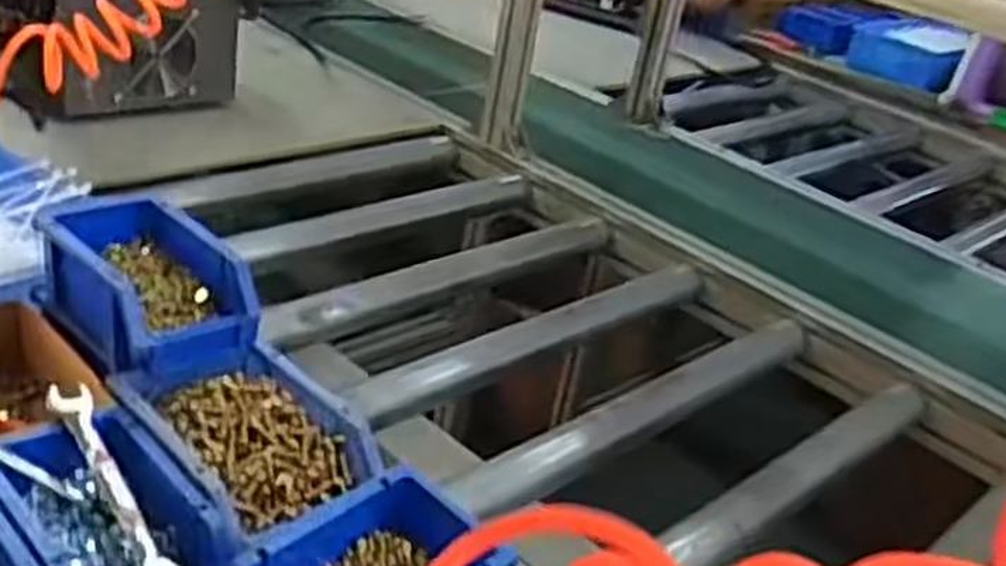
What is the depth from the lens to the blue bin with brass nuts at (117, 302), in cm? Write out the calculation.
Opposite edges: (43, 299), (259, 299)
Physical size across the view ≈ 16.2 cm
Size in pixels = 259 − 43 = 216 px
Focal length ≈ 1060 px
Depth = focal length × physical size ÷ size in pixels = 1060 × 16.2 ÷ 216 = 79.5 cm
